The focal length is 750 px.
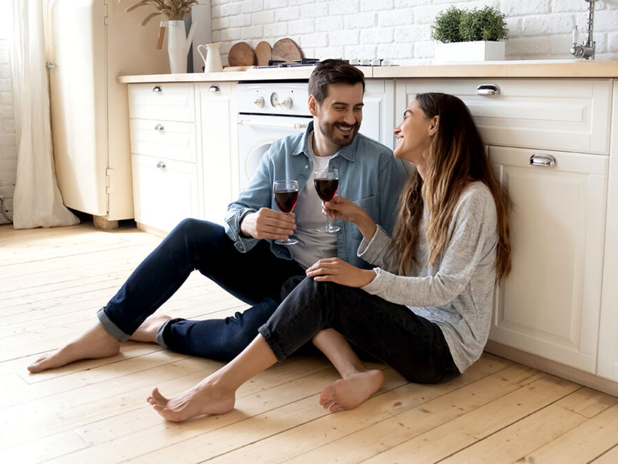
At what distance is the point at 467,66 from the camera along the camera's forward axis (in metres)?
2.12

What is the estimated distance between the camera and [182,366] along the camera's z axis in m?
2.23

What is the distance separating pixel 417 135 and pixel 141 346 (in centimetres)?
110

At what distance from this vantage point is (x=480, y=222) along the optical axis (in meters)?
1.92

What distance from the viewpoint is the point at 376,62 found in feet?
10.5

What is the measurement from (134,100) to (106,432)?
2622 mm

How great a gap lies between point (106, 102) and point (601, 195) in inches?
117

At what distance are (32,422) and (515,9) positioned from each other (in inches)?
85.0

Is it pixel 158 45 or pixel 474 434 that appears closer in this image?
pixel 474 434

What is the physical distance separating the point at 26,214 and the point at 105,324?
2.46 metres

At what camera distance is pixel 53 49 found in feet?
14.4

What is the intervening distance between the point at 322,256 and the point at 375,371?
439 millimetres

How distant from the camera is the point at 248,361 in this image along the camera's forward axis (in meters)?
1.86

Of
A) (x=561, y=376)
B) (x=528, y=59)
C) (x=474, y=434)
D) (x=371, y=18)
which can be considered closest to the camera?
(x=474, y=434)

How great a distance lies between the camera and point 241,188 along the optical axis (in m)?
3.39

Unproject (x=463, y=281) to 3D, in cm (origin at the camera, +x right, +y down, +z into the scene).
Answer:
(40, 13, 190)

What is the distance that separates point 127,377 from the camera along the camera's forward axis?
216cm

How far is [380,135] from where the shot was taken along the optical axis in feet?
8.17

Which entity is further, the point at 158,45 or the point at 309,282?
the point at 158,45

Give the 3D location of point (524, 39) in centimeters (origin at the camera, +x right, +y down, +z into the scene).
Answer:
(81, -72, 276)

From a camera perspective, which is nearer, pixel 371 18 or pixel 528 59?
pixel 528 59

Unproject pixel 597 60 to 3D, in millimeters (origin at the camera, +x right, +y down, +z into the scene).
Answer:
(1000, -594, 2551)

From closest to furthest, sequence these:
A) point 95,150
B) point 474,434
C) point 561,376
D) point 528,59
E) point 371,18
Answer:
point 474,434, point 561,376, point 528,59, point 371,18, point 95,150
